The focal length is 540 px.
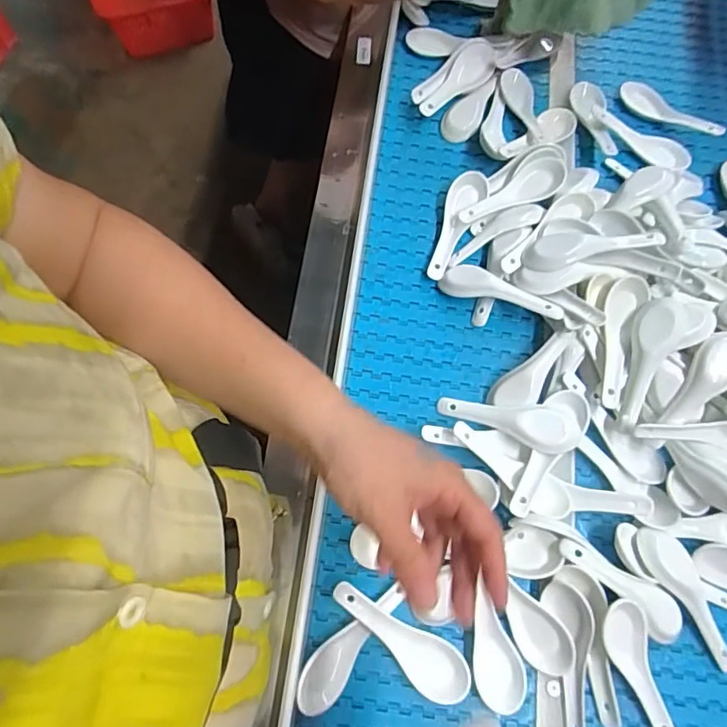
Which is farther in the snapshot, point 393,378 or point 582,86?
point 582,86

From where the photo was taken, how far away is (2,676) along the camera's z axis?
15.9cm

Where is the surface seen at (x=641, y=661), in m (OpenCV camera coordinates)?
(0.221, 0.237, 0.428)

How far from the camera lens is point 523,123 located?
2.004ft

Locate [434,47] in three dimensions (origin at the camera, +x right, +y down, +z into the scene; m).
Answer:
(0.086, -0.385, 0.650)

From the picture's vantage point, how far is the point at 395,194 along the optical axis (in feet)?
1.921

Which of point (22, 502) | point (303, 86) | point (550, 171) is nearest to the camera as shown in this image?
point (22, 502)

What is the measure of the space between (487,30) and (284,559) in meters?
0.631

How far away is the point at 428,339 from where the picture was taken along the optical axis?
1.742 feet

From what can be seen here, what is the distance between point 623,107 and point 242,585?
663 millimetres

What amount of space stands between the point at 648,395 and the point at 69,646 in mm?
473

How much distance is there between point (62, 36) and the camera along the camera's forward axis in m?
1.665

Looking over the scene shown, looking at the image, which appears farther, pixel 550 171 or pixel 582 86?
pixel 582 86

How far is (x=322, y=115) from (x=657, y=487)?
618mm

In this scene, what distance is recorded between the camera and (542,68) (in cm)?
65.7

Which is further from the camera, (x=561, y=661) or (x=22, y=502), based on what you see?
(x=561, y=661)

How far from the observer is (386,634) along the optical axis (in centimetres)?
43.1

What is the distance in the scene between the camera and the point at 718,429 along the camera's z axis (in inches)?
18.35

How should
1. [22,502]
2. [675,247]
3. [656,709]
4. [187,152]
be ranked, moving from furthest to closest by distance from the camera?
[187,152] > [675,247] > [656,709] > [22,502]

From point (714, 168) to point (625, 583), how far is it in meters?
0.477

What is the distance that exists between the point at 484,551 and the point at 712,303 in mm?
375

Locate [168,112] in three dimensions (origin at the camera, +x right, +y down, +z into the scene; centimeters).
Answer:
(-57.3, -73.9, 158.8)

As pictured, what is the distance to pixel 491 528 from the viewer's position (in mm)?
290
